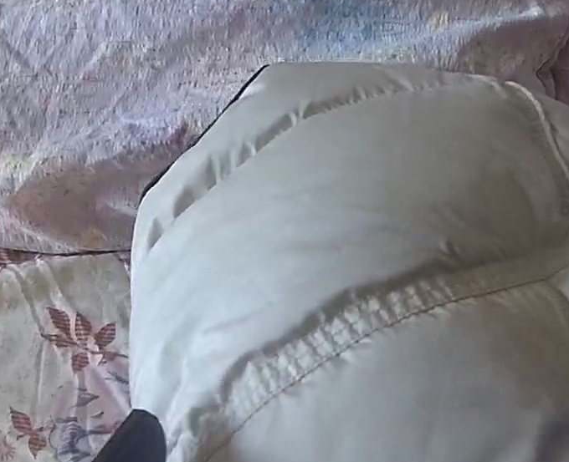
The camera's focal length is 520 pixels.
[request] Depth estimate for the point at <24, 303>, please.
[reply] 255 mm
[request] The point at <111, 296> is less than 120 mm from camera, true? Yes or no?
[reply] no
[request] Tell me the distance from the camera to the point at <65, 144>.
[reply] 260 mm
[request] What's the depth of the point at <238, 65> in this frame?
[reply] 274 mm
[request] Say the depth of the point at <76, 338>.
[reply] 241 mm
